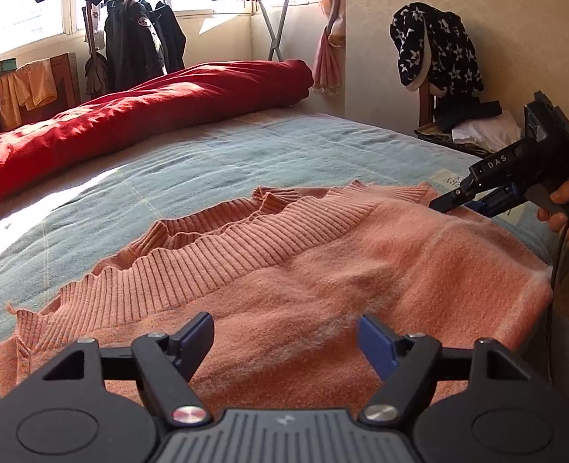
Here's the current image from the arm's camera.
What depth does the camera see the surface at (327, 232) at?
11.5in
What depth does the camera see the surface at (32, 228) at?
15.5in
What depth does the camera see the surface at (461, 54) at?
41.2in
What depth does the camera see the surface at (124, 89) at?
54.9in
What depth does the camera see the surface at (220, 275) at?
9.8in
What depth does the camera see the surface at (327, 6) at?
66.3in
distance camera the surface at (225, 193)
16.9in
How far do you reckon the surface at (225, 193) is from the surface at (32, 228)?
12.4in
